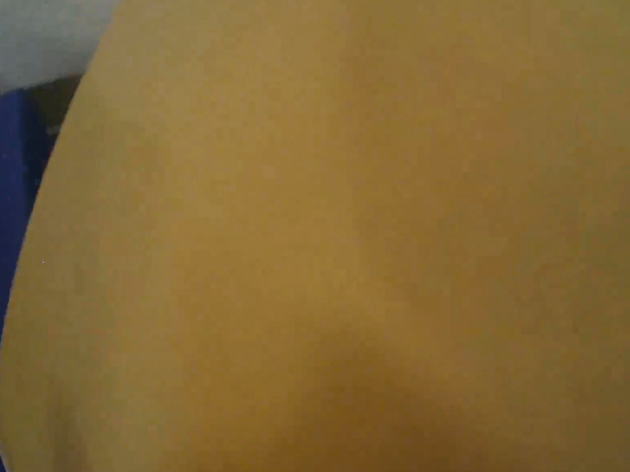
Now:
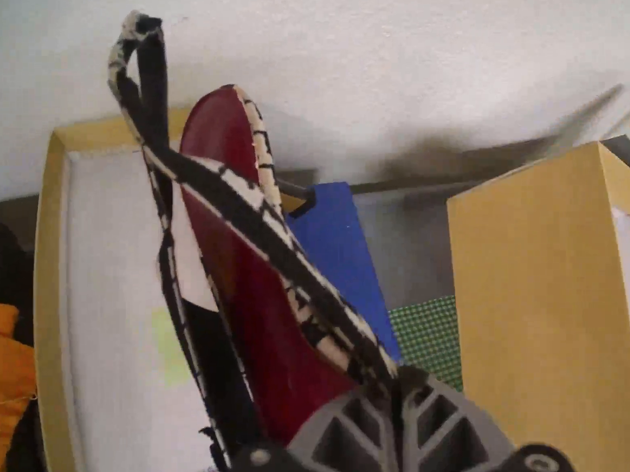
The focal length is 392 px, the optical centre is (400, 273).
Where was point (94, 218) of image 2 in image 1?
out of view
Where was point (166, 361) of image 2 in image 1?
out of view
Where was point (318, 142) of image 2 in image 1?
[44, 43]
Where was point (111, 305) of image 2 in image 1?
out of view
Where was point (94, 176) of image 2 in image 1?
out of view
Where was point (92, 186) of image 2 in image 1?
out of view
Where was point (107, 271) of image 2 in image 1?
out of view
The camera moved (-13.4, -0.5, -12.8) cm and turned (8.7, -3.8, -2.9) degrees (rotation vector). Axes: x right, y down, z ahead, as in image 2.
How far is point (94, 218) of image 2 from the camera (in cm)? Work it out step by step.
Match in image 1: out of view, so can't triangulate
Depth ~ 24.6 cm
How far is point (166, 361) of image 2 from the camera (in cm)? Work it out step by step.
Match in image 1: out of view, so can't triangulate
Depth ~ 23.1 cm
